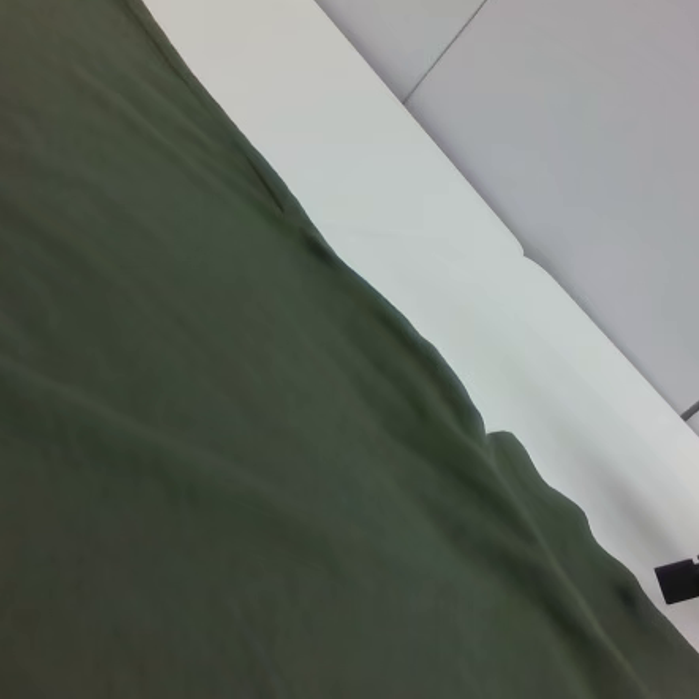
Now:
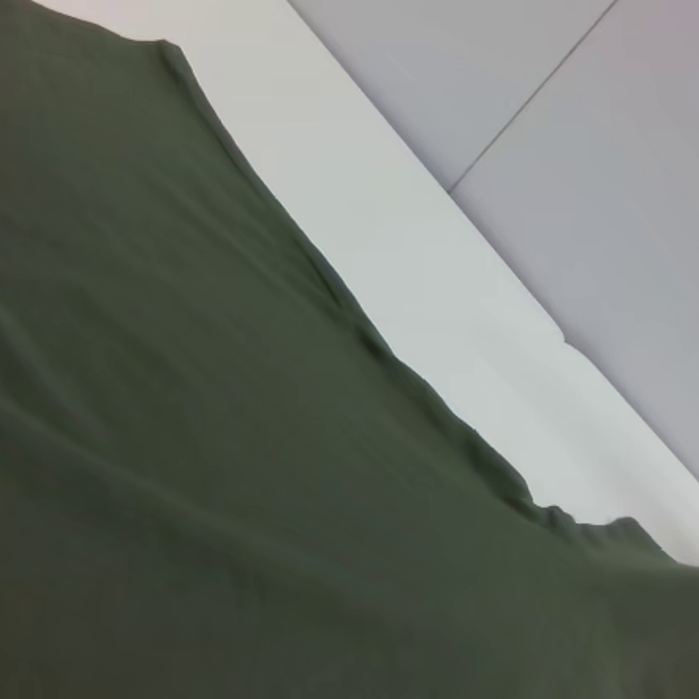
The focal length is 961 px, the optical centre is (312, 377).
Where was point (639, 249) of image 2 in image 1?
[597, 156]
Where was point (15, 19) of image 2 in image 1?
out of view
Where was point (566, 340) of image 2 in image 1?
[525, 254]
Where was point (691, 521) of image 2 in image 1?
[648, 430]
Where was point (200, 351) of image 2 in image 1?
[128, 253]
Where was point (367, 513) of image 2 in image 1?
[310, 418]
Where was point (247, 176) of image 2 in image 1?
[183, 76]
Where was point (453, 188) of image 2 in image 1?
[407, 98]
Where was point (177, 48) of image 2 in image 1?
out of view
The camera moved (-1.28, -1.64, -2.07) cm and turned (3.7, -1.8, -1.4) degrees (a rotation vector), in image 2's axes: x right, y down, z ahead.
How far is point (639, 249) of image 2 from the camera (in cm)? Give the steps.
Same point in image 1: (597, 156)
Lens distortion: small
Corrected for the turn = (597, 156) rotated by (-3.7, 1.8, 1.4) degrees = (631, 226)
Parallax in y = 226 − 249 = -23 px
Pixels from centre = 226 − 377 = -151 px
Depth = (focal length × move down − pixels from centre × move ahead) / parallax = (961 × (-1.64) − (-151) × (-2.07)) / (-23) = (-1576.04 − 312.57) / (-23) = -1888.61 / (-23) = 82.1 cm
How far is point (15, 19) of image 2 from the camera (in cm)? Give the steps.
Same point in image 1: out of view, so can't triangulate
Estimated depth ≈ 55.6 cm
